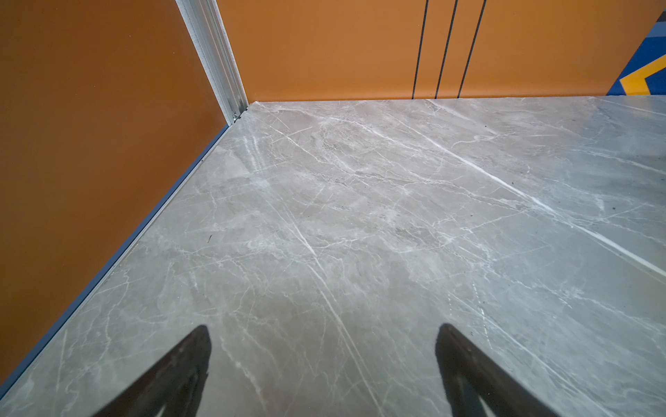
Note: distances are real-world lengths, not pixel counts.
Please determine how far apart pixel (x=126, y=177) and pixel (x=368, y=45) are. ~15.4 inches.
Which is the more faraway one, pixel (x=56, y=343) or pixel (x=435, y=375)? Pixel (x=56, y=343).
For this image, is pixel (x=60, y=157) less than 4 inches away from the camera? No.
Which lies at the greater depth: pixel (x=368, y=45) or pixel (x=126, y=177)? Pixel (x=368, y=45).
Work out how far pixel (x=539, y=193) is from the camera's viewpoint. ~9.0 inches.
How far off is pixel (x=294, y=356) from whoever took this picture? ~6.2 inches.
